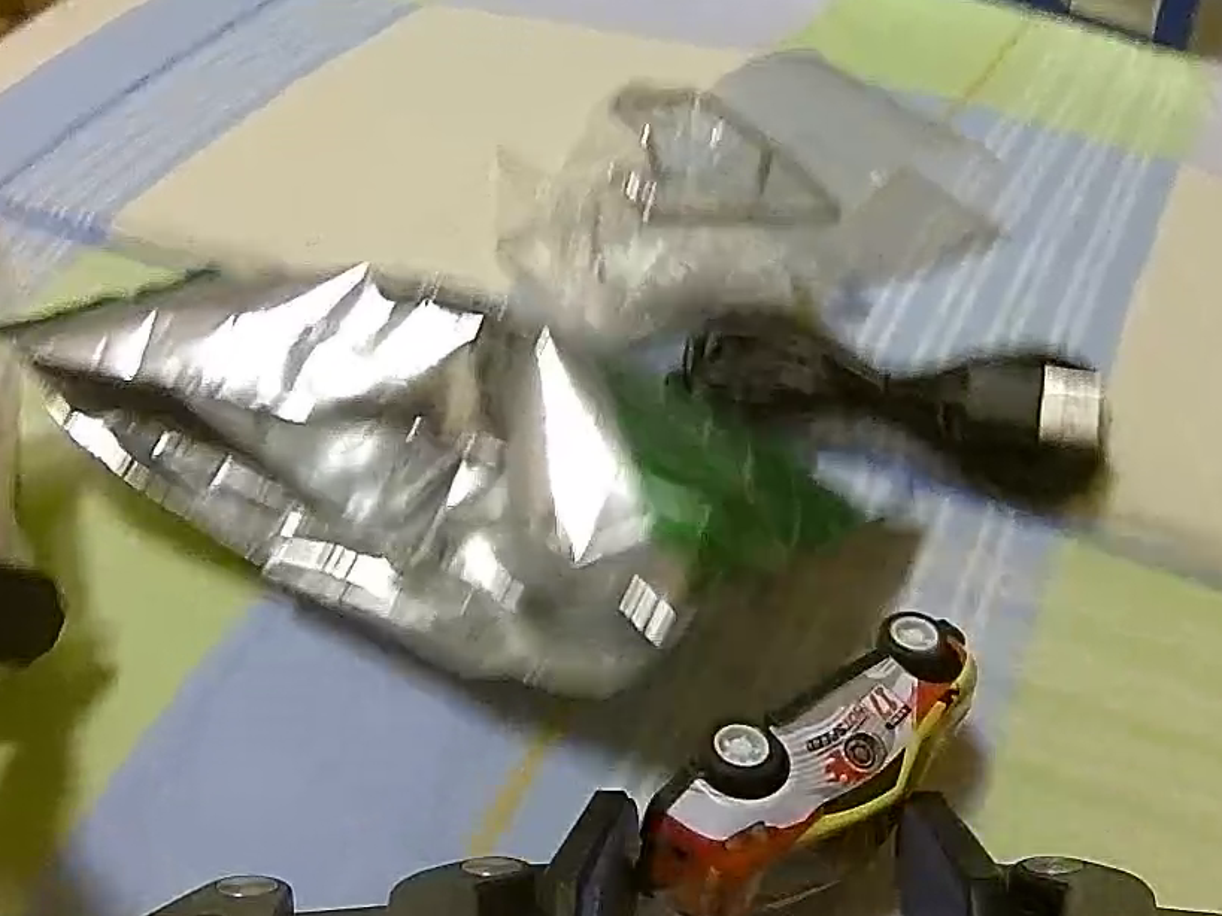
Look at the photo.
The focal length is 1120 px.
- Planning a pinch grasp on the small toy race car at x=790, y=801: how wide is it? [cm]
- The small toy race car at x=790, y=801 has a width of 2.2 cm.
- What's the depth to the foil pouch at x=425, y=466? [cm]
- From where the picture was taken, the foil pouch at x=425, y=466 is about 19.3 cm away.
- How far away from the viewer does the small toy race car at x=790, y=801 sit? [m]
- The depth of the small toy race car at x=790, y=801 is 0.132 m.
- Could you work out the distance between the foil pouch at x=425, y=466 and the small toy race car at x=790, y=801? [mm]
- The actual distance between the foil pouch at x=425, y=466 and the small toy race car at x=790, y=801 is close to 99 mm.
